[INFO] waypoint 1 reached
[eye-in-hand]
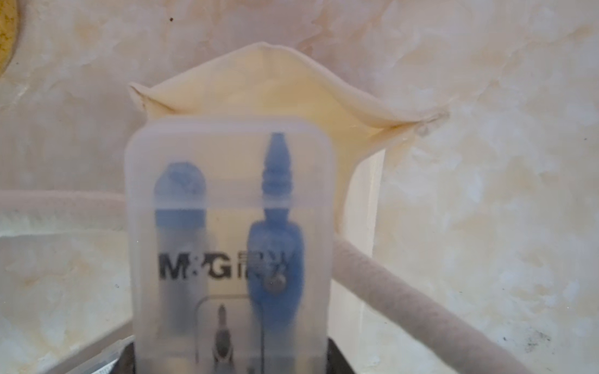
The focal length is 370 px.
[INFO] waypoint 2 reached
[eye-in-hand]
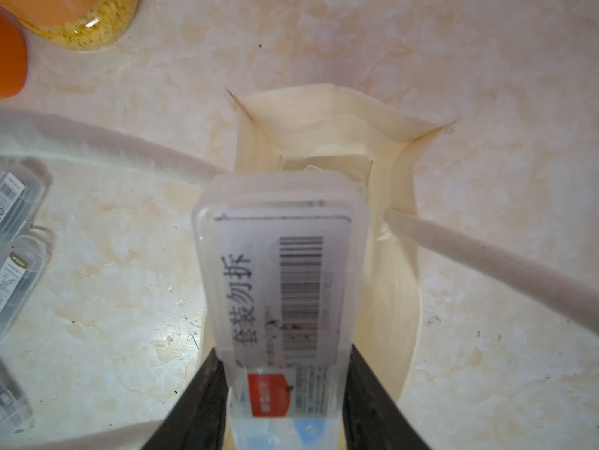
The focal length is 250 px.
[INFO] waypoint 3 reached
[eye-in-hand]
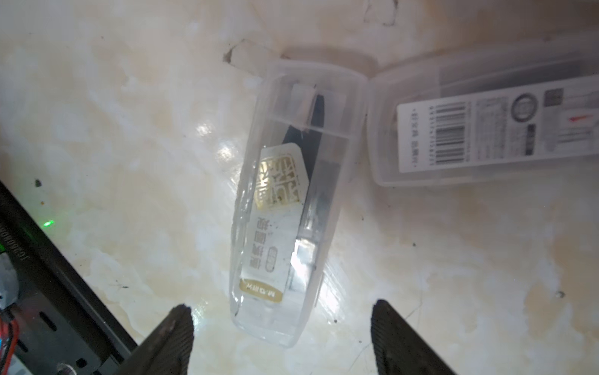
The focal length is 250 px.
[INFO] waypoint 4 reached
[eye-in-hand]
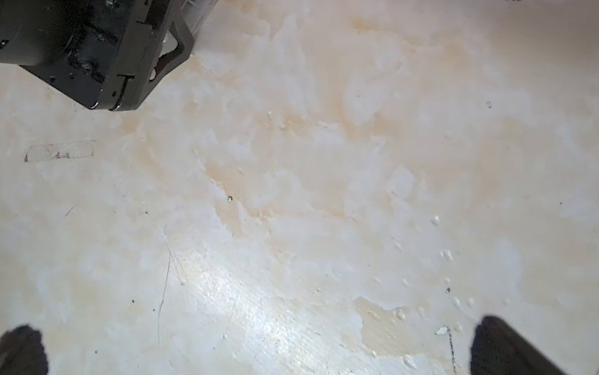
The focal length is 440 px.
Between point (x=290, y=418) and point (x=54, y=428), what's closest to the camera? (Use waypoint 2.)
point (x=290, y=418)

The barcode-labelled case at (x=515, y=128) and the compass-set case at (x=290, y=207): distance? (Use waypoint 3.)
3.4 inches

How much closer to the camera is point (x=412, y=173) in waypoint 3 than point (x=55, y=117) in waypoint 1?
7.3 inches

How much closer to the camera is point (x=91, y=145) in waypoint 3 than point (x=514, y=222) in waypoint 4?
5.0 inches

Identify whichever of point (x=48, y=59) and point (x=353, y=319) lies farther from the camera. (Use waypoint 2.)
point (x=48, y=59)

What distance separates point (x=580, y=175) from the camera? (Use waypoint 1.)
11.2 inches

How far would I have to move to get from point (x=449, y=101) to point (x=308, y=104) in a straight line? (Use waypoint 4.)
3.3 inches

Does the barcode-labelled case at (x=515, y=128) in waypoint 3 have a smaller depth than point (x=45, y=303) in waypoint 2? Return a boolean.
true

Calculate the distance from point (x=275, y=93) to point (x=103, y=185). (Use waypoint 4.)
5.8 inches

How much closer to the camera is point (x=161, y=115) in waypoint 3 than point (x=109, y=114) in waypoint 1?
6.4 inches

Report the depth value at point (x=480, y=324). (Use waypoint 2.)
11.7 inches

